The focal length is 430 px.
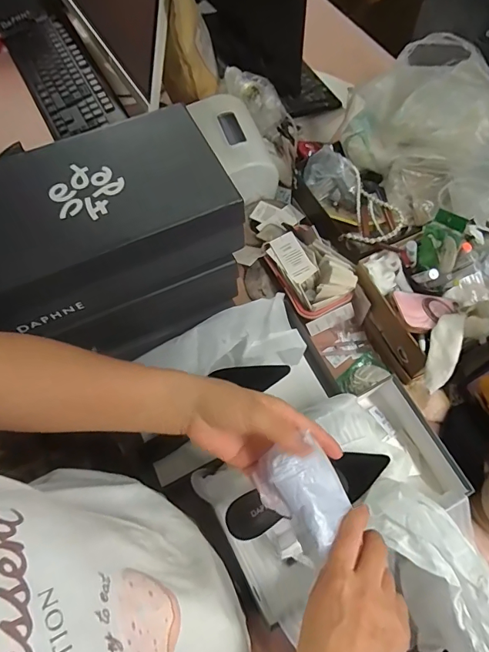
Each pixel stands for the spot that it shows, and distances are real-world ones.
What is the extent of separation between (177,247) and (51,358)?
0.192 metres

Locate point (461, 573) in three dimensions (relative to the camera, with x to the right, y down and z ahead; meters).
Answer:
(0.232, 0.262, 0.440)

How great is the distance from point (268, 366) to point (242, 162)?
34.1 centimetres

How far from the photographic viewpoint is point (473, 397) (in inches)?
24.49

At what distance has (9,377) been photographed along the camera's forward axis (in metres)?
0.359

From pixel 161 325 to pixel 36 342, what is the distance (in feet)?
0.772

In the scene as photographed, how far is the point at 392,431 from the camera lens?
0.610 m

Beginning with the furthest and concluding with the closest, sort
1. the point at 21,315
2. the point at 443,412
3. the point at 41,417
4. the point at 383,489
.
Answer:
1. the point at 443,412
2. the point at 383,489
3. the point at 21,315
4. the point at 41,417

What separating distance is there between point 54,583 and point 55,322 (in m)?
0.330

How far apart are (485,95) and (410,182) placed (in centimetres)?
15.3

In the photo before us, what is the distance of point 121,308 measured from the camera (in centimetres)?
54.4

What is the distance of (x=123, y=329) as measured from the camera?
0.584 meters

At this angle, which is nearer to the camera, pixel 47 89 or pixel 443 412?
pixel 443 412

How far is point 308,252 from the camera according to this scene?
682 millimetres

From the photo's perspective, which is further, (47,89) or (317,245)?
(47,89)

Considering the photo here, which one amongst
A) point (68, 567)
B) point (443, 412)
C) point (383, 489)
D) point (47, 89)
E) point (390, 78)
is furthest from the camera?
point (47, 89)

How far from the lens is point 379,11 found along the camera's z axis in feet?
4.587

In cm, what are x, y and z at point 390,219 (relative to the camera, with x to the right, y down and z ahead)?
(23.6, -17.2, 66.8)

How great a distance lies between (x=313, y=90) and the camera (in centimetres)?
91.4

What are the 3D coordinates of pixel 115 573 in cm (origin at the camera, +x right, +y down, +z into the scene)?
(-8.0, 15.6, 28.1)

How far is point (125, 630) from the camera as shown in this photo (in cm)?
26.0

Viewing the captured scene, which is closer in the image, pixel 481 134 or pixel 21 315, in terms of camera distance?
pixel 21 315

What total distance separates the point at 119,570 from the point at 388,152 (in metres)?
0.686
